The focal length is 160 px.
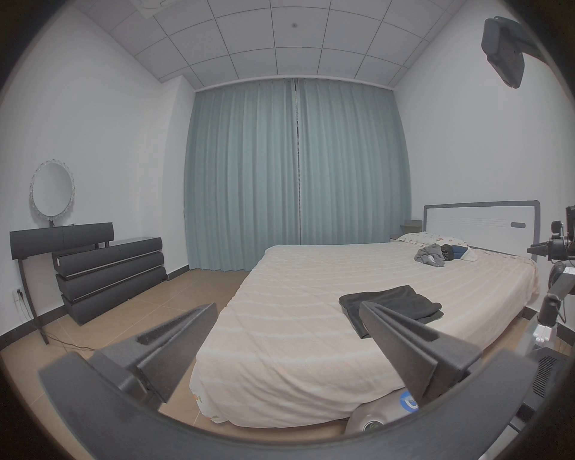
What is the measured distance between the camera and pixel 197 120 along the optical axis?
1885 mm

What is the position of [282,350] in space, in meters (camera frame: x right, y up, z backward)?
(-0.009, -0.280, -0.308)

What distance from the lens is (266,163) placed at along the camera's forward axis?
1.922 m

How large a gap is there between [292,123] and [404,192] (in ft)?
6.152

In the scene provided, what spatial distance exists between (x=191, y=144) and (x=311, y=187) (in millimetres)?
1884

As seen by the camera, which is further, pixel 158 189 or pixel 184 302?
pixel 158 189

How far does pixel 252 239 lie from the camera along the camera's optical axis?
2019mm

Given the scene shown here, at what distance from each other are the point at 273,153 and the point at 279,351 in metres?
2.063

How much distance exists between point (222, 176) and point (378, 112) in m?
2.529

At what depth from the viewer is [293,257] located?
3.970ft

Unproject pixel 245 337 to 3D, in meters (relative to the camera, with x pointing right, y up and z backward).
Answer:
(-0.104, -0.273, -0.341)

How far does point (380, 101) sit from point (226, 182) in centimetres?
269.0

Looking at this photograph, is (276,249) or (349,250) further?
(276,249)

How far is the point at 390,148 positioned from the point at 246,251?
253.4cm

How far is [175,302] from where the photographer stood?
1.143m

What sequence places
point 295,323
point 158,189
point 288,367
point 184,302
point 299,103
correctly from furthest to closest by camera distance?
point 299,103
point 158,189
point 184,302
point 295,323
point 288,367

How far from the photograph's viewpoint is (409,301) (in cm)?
42.2

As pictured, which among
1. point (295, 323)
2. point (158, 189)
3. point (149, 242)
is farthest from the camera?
point (158, 189)

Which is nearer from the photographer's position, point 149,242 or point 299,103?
point 149,242

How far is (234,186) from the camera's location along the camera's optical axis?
6.421 ft

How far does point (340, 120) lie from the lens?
184.4 cm

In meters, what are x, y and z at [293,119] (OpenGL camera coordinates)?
(0.089, 1.523, -1.855)

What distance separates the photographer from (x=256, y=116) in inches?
73.59
